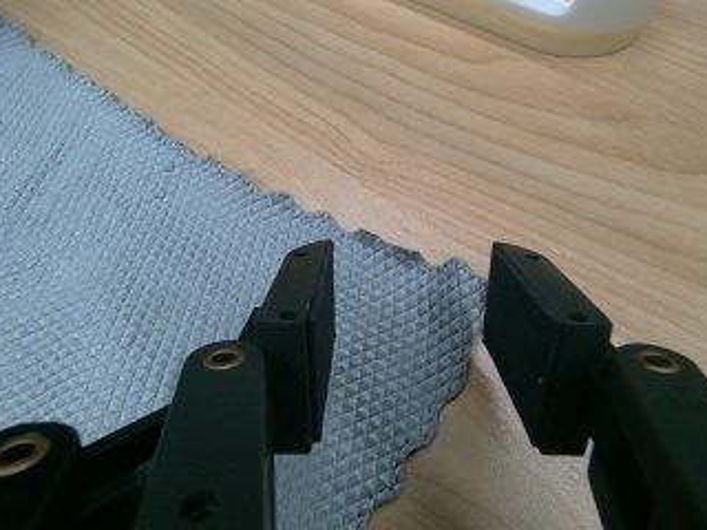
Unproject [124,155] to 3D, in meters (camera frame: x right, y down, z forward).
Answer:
(-0.073, -0.035, 0.155)

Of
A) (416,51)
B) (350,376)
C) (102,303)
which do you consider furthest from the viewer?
(416,51)

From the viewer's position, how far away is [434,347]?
0.323ft

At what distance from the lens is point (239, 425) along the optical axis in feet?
0.183

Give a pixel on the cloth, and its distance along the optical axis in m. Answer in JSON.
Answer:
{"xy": [93, 255], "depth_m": 0.135}

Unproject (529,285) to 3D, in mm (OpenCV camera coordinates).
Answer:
(30, 4, 80)

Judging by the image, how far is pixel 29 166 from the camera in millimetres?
154

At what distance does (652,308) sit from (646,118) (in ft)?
0.246

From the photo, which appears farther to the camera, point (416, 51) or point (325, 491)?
point (416, 51)

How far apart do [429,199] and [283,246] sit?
0.147ft

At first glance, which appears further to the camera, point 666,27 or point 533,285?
point 666,27

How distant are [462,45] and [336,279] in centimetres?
12.1

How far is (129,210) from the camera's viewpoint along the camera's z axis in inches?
5.64

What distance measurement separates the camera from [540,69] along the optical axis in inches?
6.79

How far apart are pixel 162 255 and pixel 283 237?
33 millimetres

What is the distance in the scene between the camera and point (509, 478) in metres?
0.101

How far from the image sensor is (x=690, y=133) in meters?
0.153

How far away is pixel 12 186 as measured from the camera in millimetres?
150
